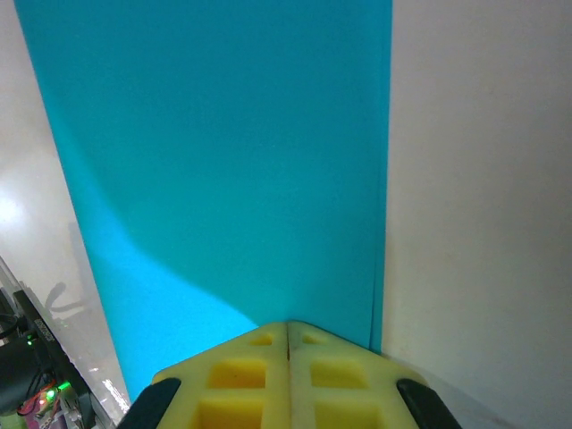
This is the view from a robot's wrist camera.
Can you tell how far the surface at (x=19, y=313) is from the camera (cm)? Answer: About 42.2 cm.
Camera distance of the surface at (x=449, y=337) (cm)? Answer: About 6.4 cm.
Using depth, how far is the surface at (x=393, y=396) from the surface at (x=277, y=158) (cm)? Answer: About 5.0 cm.
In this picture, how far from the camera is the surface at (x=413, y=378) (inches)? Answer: About 2.7 in.
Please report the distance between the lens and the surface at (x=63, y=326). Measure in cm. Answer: About 31.6 cm.
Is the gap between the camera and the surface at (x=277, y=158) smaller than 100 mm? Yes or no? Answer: Yes.
